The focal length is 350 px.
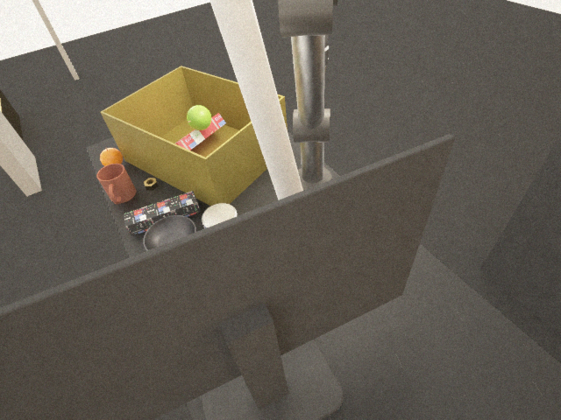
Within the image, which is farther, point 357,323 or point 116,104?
point 116,104

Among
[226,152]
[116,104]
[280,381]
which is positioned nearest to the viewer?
[280,381]

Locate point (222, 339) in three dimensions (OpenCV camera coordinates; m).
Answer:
(-0.070, 0.156, 0.425)

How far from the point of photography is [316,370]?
611 mm

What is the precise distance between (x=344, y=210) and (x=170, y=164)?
2.159 feet

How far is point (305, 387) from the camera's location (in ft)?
1.949

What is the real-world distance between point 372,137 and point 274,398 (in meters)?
2.275

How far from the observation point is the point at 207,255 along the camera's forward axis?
12.30 inches

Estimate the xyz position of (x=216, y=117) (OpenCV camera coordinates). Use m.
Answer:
(-0.188, -0.274, 1.049)

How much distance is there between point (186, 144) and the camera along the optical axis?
0.983m

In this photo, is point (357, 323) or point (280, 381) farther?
point (357, 323)

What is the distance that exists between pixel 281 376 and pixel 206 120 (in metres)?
0.692

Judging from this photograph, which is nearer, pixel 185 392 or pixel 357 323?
pixel 185 392

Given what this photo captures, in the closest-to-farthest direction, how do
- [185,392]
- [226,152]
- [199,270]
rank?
[199,270]
[185,392]
[226,152]

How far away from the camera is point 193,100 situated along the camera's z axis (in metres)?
1.183

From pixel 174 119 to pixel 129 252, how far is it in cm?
51.9

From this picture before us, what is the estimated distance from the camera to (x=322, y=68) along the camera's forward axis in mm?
636

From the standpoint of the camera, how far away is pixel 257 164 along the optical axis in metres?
0.953

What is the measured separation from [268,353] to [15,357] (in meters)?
0.261

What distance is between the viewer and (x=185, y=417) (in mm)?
1429

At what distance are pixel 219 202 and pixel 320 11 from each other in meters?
0.499

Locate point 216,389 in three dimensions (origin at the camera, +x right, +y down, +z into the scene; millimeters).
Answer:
(-108, 306, 603)

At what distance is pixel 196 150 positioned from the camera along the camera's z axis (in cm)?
108.1
